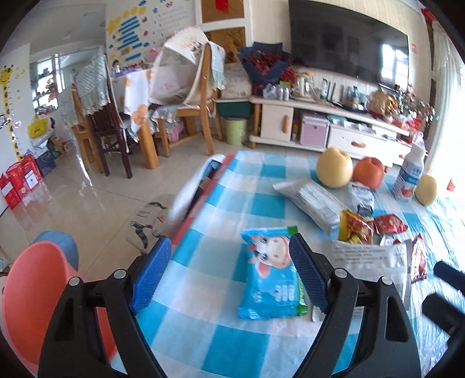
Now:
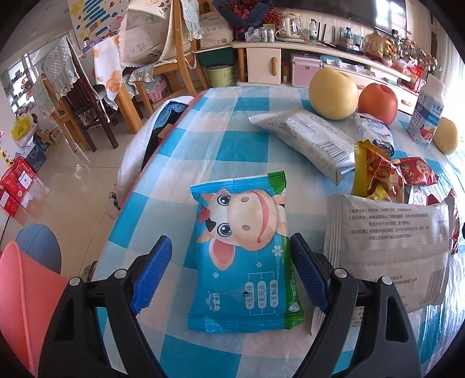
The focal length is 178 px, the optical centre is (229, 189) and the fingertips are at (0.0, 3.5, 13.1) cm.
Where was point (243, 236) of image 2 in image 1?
[274, 260]
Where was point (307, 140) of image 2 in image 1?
[312, 206]
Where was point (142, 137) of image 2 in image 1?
[191, 186]
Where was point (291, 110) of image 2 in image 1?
[302, 179]
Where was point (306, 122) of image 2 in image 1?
[312, 192]
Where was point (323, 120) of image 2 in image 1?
[324, 190]
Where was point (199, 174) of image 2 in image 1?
[239, 223]
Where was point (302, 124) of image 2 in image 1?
[310, 194]
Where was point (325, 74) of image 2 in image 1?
[329, 153]
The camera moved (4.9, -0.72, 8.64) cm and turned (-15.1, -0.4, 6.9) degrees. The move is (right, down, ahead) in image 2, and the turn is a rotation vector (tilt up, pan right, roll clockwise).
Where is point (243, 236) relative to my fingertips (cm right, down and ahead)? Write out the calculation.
In image 1: (274, 260)
Lens distortion: too large to triangulate
Estimated depth ≈ 10.9 cm
Right of the camera = (x - centre x) × depth / focal length = (243 - 229) × 10.9 / 178 = 0.9 cm
Down from the camera = (y - centre y) × depth / focal length = (236 - 189) × 10.9 / 178 = 2.9 cm
From the fingertips = (right, down, depth) - fingertips = (0.9, 2.9, 10.9) - (0.0, 3.5, 13.1) = (0.9, -0.6, -2.2) cm
Is that point where the fingertips would close? maybe
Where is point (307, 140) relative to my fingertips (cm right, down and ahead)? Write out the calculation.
In image 1: (312, 206)
Lens distortion: small
Corrected for the turn = (312, 206) rotated by (15.1, 0.4, -6.9) degrees = (314, 148)
Shift in y = 148 - 140 = 8 px, too small to triangulate
Estimated depth ≈ 15.8 cm
Right of the camera ≈ 7.6 cm
Down from the camera ≈ -4.8 cm
From the fingertips = (right, down, depth) - fingertips = (7.6, -4.8, 15.8) - (0.0, 3.5, 13.1) = (7.6, -8.3, 2.7) cm
Is that point where the fingertips would close? no
